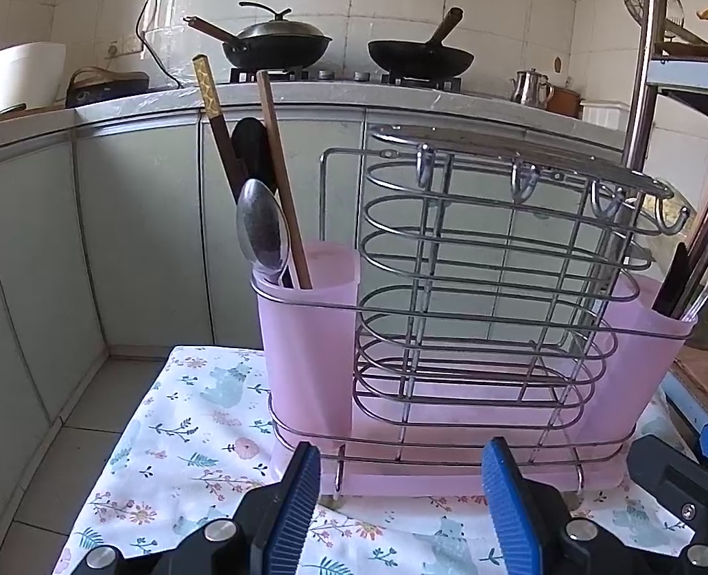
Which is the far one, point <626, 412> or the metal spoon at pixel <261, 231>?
point <626, 412>
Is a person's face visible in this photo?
No, it is not.
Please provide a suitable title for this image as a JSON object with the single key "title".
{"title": "Pink Utensil Rack on a Floral Cloth"}
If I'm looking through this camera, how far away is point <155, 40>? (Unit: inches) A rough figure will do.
50
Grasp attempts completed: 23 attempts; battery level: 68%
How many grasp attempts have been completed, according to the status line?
According to the status line, 23 attempts have been completed.
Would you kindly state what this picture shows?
The picture shows a metal rack with pink utensil holders on a floral-patterned cloth in a kitchen, with two dark pans on a counter behind it and gripper jaws in the foreground.
